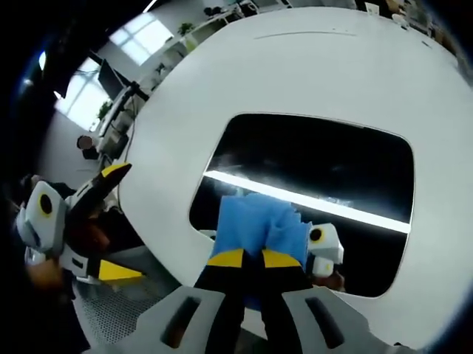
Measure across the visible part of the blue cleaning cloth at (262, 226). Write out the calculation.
Real size ≈ 4.3 cm
Endpoints: (259, 252), (266, 196)
Size in the image = sqrt((266 - 259)^2 + (252 - 196)^2) = 56 px
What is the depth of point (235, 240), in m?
0.12
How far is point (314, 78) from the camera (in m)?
0.18
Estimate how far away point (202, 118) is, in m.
0.25
